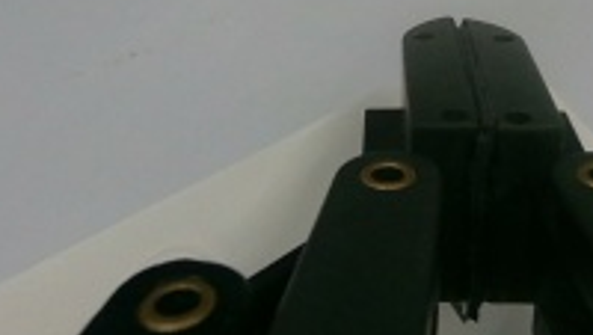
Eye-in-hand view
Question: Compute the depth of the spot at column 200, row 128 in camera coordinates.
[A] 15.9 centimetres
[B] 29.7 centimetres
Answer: A

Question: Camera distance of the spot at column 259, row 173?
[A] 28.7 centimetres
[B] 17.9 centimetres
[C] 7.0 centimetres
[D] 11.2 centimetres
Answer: D

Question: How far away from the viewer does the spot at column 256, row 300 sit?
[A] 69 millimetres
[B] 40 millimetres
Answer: A

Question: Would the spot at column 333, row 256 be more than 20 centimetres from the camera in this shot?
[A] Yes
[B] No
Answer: B

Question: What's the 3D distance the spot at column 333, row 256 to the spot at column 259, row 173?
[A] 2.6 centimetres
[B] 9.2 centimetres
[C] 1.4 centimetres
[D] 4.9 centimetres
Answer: D

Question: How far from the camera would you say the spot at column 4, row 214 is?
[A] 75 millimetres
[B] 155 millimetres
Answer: B

